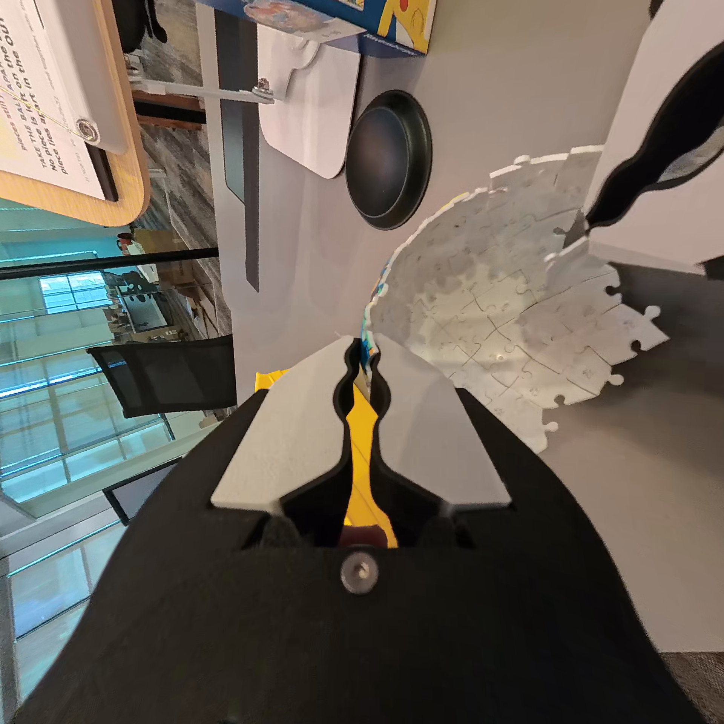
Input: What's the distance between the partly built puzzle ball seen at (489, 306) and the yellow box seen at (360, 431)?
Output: The distance of the partly built puzzle ball seen at (489, 306) from the yellow box seen at (360, 431) is about 8.0 inches.
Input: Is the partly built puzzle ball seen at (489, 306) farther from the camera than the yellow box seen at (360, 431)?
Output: Nope.
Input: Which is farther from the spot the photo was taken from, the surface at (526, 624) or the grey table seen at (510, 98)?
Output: Of the pair the surface at (526, 624) and the grey table seen at (510, 98), the one farther out is the grey table seen at (510, 98).
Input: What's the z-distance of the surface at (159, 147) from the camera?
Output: The distance between the camera and the surface at (159, 147) comes out to 122.1 inches.
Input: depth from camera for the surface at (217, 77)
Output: Looking through the camera, the surface at (217, 77) is about 16.0 inches away.
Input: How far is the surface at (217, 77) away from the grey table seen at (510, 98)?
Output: Between the surface at (217, 77) and the grey table seen at (510, 98), the distance is 17.1 inches.
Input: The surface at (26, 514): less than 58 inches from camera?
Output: Nope.
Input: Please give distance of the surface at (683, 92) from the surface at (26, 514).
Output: The surface at (683, 92) and the surface at (26, 514) sit about 220.4 inches from each other.
